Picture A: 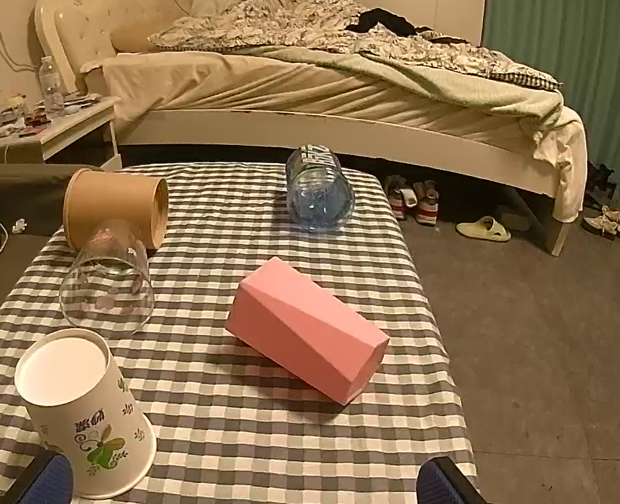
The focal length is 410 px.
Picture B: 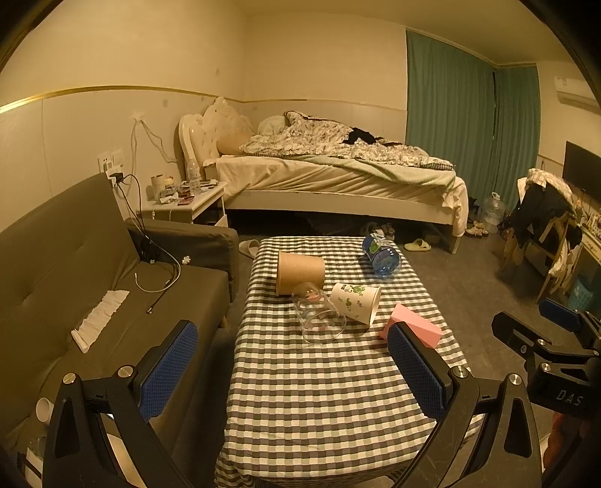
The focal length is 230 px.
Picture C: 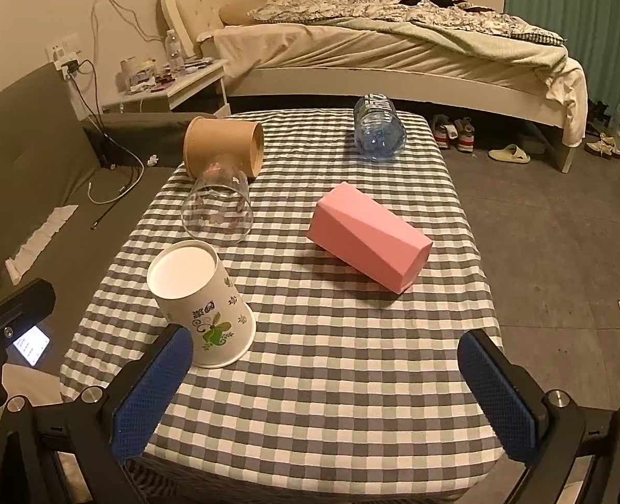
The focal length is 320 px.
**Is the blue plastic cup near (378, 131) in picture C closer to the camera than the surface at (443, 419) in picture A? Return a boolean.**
false

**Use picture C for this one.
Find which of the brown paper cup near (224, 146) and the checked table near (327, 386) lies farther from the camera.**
brown paper cup

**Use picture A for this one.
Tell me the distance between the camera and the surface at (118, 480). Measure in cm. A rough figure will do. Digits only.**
18

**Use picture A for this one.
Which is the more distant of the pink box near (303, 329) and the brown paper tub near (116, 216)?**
brown paper tub

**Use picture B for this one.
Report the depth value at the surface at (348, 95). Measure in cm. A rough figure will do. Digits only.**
229

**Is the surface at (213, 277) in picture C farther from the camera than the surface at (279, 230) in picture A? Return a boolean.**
false

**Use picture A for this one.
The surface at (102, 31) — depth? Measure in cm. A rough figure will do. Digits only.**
149

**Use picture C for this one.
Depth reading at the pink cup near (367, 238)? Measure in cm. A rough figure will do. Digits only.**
25

